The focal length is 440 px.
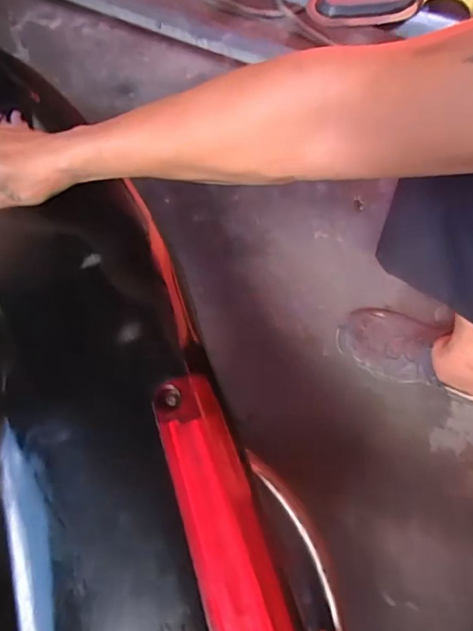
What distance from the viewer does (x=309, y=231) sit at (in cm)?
81.7

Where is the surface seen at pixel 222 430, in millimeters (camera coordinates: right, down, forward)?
(-8, 78, 316)

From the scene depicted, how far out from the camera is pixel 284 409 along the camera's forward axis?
0.699 metres

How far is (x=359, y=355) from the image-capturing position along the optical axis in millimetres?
713

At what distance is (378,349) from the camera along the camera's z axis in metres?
0.705

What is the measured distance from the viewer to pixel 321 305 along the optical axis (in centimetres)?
79.5

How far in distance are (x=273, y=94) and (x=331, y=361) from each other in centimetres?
52.8

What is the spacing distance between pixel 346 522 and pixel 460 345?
0.298 metres

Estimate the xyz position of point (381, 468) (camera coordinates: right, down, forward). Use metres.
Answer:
(0.218, 0.223, 0.666)

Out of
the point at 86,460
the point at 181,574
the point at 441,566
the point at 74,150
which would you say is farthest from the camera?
the point at 441,566

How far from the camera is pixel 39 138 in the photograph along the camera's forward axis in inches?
15.28

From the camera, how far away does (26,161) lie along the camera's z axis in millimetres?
375

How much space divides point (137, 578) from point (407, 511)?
19.25 inches

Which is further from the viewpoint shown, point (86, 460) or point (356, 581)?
point (356, 581)

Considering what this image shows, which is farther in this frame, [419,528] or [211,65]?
[211,65]

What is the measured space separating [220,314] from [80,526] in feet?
1.665

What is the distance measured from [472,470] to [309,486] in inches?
9.57

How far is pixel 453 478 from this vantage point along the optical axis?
2.149 feet

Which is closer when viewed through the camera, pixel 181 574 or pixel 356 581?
pixel 181 574

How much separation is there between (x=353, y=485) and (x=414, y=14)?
646 millimetres

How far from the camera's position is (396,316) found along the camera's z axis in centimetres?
73.2

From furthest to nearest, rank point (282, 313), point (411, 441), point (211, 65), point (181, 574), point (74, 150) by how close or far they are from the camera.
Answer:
point (211, 65), point (282, 313), point (411, 441), point (74, 150), point (181, 574)

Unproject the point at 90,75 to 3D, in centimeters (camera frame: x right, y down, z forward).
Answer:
(-34.0, -57.1, 101.7)
